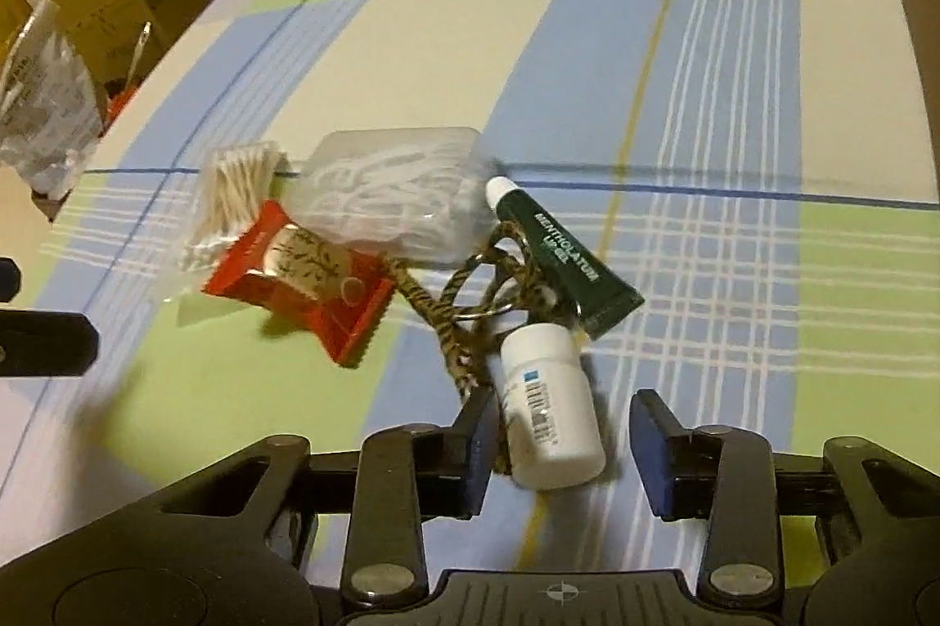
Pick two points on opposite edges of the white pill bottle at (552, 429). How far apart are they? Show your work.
True size ≈ 5.2 cm
Edges: (533, 323), (563, 488)
Size in the image = √((563 − 533)² + (488 − 323)²) = 168 px
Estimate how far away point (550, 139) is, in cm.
27.4
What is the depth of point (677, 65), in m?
0.29
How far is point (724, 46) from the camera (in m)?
0.29
